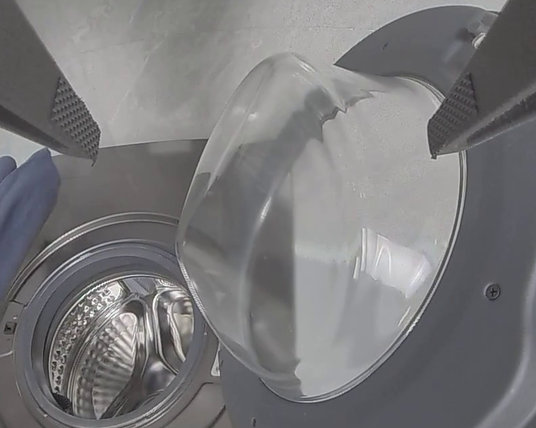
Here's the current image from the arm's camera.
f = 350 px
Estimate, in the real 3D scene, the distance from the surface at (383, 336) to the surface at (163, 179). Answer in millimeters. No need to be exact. 622
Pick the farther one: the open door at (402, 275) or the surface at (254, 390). surface at (254, 390)
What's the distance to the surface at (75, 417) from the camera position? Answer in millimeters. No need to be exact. 407
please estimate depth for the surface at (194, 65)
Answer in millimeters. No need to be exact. 707
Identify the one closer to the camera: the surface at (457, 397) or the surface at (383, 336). surface at (457, 397)
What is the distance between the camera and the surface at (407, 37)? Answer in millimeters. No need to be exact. 295
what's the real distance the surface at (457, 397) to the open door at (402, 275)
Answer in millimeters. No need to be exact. 78
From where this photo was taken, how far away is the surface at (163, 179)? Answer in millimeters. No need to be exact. 730
